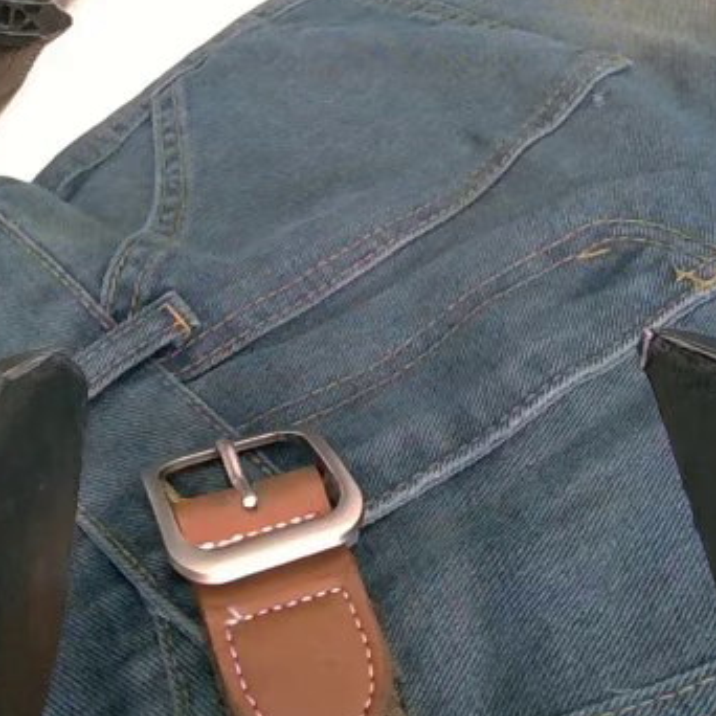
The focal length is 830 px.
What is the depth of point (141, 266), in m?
0.26
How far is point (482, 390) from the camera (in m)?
0.21
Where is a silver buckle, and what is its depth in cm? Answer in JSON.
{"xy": [254, 555], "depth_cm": 16.5}
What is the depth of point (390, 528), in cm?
18.9
